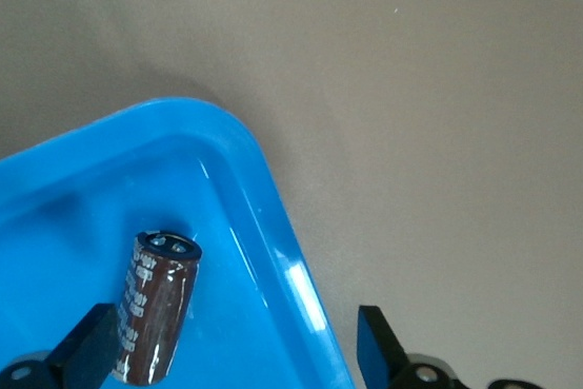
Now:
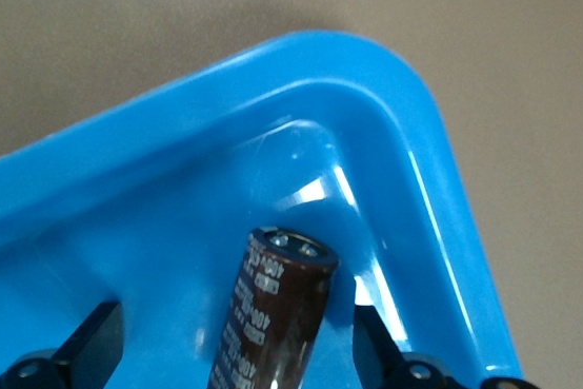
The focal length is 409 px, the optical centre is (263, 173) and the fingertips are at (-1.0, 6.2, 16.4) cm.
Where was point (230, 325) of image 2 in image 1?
[122, 304]
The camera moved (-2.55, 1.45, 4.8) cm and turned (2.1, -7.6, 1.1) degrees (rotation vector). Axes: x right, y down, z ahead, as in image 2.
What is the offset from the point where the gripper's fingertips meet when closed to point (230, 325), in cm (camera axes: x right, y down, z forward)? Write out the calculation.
Match in image 1: (122, 304)
Lens distortion: small
With the camera's turn undone = (122, 304) rotated by (-2.1, 7.6, -1.1) degrees = (182, 318)
Shift in x = 182 − 230 = -48 px
Pixels from centre = 182 − 263 = -81 px
Depth = (focal length × move right − pixels from centre × move ahead) / shift = (409 × (-2.55) − (-81) × 4.8) / (-48) = (-1042.95 − (-388.8)) / (-48) = -654.15 / (-48) = 13.6 cm
Right of the camera = (x − centre x) × depth / focal length = (230 − 263) × 13.6 / 409 = -1.1 cm
Down from the camera = (y − centre y) × depth / focal length = (325 − 173) × 13.6 / 409 = 5.1 cm
Offset = (right, down, depth) − fingertips = (-1.1, 5.1, 13.6) − (-1.0, 6.2, 16.4) = (-0.1, -1.1, -2.8) cm
Between the fingers? maybe
